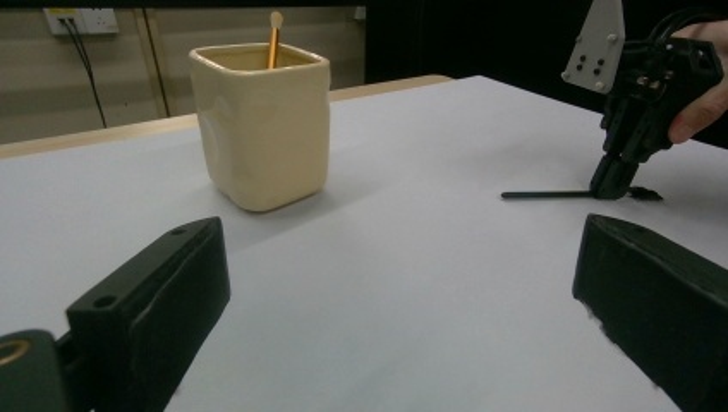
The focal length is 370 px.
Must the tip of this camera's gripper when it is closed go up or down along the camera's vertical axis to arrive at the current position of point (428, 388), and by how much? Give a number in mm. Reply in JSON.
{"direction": "down", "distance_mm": 82}

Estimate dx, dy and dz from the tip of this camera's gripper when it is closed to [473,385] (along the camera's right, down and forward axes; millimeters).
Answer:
(45, 82, 72)

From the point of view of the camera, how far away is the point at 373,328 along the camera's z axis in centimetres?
21.0

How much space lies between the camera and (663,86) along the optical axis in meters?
0.284

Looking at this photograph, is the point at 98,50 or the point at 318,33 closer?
the point at 98,50

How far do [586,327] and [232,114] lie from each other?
0.256 m

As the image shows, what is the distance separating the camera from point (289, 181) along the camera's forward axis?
0.288 metres

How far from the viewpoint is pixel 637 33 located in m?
0.870

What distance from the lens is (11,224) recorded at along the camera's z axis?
263 mm

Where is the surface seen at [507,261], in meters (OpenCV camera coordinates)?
(0.102, 0.040, 0.267)

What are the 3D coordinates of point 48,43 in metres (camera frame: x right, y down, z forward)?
(-0.912, -0.470, 1.069)

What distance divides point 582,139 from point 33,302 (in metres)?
0.552

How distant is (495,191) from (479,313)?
0.157 m

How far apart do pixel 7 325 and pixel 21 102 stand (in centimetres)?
126.1

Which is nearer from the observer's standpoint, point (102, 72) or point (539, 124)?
point (539, 124)

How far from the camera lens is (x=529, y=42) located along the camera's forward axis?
3.602 ft

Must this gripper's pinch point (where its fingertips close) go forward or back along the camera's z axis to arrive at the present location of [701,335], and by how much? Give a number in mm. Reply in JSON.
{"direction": "back", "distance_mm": 55}

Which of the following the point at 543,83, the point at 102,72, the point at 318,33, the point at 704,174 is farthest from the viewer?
the point at 318,33

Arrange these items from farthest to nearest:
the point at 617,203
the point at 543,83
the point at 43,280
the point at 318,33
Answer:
the point at 318,33, the point at 543,83, the point at 617,203, the point at 43,280

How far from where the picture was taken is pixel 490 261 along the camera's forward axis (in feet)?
0.870

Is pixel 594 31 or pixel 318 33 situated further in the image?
pixel 318 33

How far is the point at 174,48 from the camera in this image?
4.299 ft

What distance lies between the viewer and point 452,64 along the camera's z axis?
139.6cm

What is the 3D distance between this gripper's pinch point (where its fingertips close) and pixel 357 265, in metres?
0.143

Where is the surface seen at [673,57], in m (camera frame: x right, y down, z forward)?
(0.230, -0.111, 0.275)

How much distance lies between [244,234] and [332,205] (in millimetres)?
75

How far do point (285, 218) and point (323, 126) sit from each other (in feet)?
0.254
